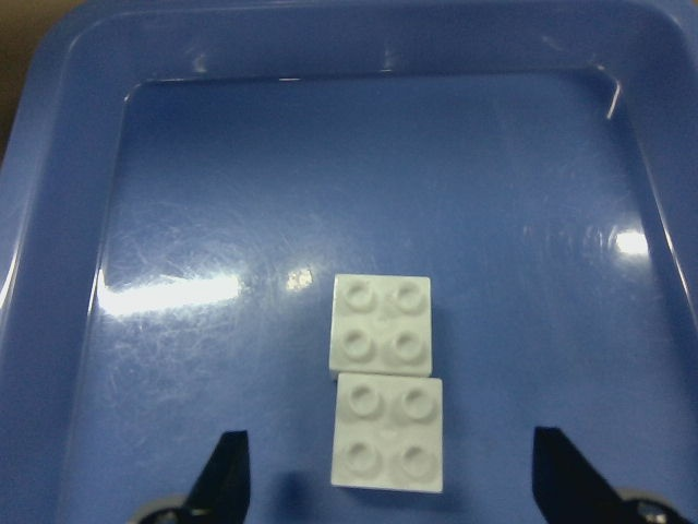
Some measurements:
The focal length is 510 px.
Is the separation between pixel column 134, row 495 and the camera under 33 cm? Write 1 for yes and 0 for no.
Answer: 1
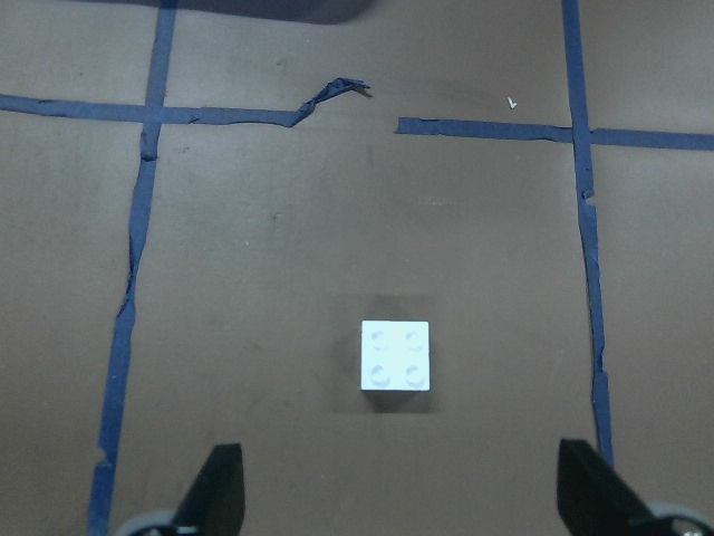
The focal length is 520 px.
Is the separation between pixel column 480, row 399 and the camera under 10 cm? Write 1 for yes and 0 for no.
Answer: 0
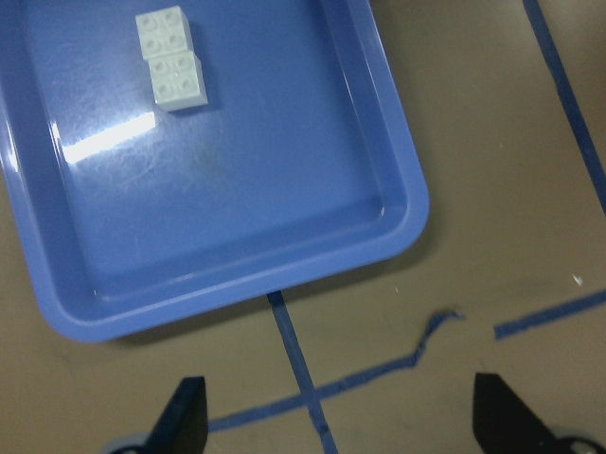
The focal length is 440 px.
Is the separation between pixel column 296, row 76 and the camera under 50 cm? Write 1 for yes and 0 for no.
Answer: 1
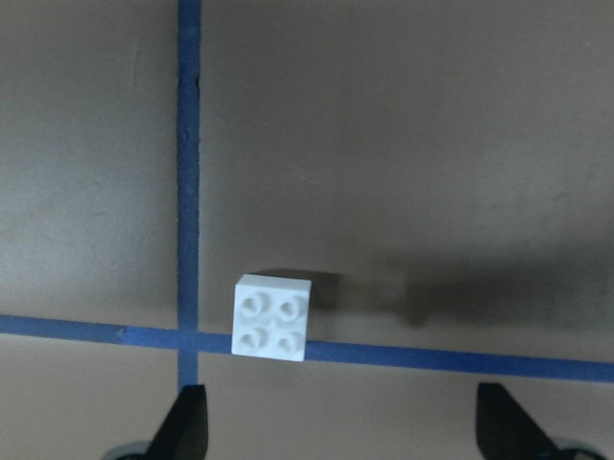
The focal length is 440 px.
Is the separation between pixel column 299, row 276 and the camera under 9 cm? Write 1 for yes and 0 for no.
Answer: 0
